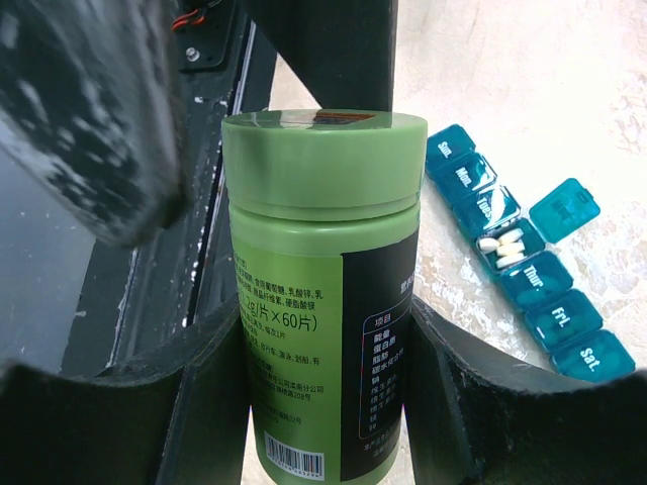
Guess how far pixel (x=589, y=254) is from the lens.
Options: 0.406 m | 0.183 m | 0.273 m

0.273 m

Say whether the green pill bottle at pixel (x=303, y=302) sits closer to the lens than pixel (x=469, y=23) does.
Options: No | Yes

Yes

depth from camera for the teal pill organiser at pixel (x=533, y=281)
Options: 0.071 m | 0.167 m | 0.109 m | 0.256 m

0.256 m

